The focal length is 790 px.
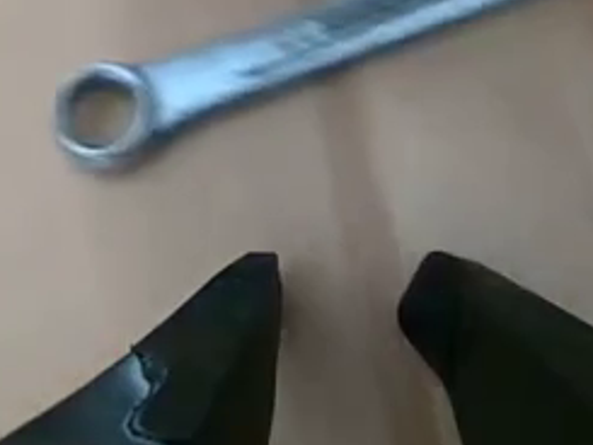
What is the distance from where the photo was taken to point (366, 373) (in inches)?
4.40

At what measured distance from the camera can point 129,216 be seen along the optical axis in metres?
0.12

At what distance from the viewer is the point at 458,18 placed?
11.5cm

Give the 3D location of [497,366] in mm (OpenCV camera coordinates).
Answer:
(22, 15, 87)

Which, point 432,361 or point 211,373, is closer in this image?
point 211,373

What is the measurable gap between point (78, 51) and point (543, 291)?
8.0 cm

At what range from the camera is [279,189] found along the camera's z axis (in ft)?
0.38

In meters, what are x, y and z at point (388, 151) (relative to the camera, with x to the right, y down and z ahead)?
(0.014, -0.011, 0.116)

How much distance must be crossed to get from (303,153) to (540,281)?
1.52 inches

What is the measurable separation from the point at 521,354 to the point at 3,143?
85mm

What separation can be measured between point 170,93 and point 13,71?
0.03m

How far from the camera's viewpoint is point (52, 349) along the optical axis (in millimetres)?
117

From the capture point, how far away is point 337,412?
0.365 feet

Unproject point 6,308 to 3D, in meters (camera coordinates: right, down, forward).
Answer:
(-0.044, 0.013, 0.119)

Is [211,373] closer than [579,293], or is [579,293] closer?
[211,373]

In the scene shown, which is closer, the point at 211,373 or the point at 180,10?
the point at 211,373

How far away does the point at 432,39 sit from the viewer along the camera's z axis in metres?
0.12

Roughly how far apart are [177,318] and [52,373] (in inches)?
1.68

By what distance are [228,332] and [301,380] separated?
0.121 ft

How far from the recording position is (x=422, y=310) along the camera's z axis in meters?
0.11

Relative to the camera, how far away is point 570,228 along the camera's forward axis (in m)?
0.11
